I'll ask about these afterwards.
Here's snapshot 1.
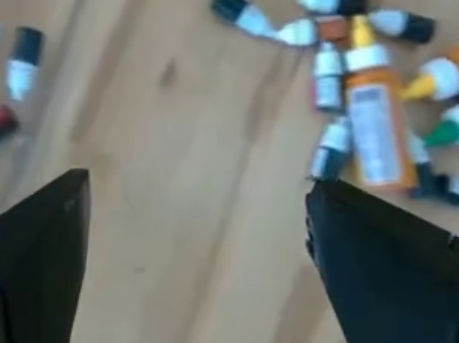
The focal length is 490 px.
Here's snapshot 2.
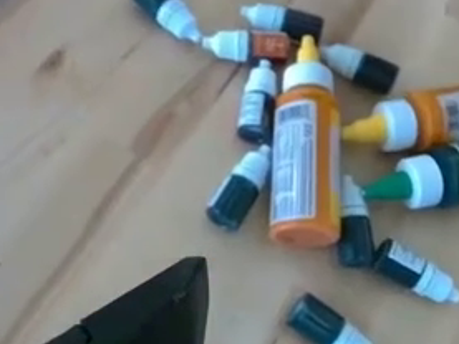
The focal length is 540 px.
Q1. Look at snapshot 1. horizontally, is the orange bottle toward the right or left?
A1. right

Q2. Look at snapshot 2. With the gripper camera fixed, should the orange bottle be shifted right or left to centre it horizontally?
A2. left

